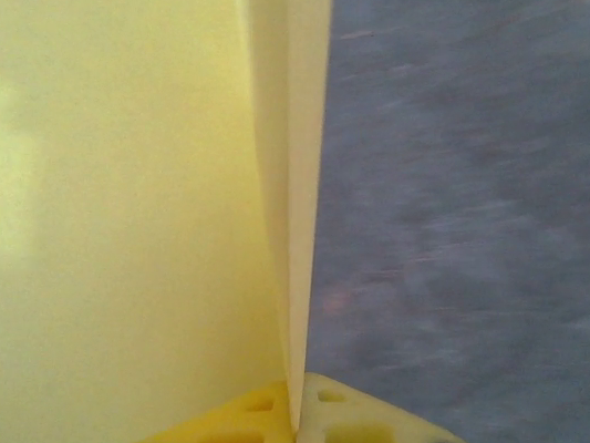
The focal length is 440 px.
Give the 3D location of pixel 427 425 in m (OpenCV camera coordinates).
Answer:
(0.021, 0.032, 0.066)

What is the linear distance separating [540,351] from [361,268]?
144mm

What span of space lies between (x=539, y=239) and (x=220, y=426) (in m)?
0.336

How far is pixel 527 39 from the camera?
0.436 meters

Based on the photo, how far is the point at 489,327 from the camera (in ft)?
0.957

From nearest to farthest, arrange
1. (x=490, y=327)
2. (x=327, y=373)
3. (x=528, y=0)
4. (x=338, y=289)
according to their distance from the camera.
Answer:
1. (x=327, y=373)
2. (x=338, y=289)
3. (x=490, y=327)
4. (x=528, y=0)

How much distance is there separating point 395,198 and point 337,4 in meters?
0.178

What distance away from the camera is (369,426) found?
0.227 ft

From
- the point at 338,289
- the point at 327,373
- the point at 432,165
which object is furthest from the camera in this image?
the point at 432,165

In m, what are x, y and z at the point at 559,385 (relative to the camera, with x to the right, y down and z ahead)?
(0.182, 0.113, 0.291)

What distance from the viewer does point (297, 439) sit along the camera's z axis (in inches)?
2.54

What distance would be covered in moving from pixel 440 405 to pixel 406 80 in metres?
0.249

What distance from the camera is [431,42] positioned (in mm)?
387

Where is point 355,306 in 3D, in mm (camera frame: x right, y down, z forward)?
(38, 53, 268)

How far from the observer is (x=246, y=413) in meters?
0.072

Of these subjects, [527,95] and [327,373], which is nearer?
[327,373]

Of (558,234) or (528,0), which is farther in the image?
(528,0)

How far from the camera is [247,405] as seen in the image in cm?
7.6

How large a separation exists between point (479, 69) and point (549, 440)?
0.304 metres

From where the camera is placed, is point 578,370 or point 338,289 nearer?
point 338,289

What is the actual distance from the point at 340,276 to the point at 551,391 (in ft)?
0.550

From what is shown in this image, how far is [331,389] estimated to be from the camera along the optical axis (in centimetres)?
8.1

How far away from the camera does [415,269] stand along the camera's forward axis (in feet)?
0.956
